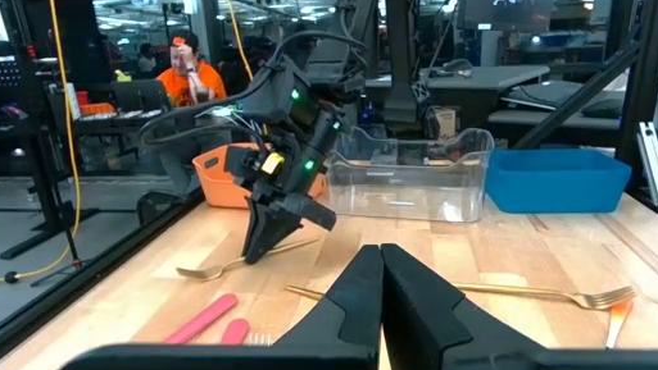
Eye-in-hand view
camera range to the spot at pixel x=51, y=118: 214.2 cm.
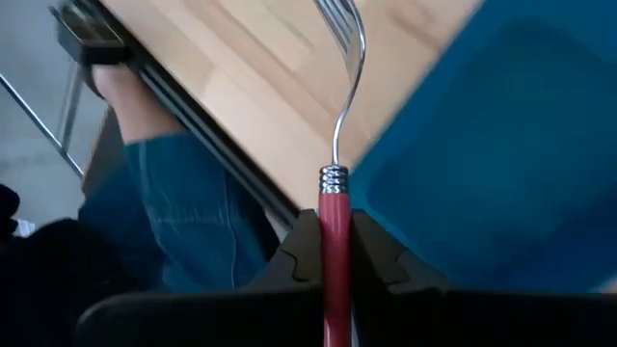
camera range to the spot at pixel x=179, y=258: 41.0 cm.
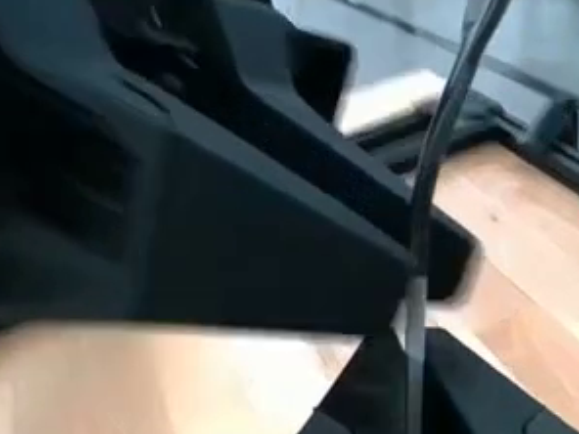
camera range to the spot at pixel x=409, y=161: 57.1 cm.
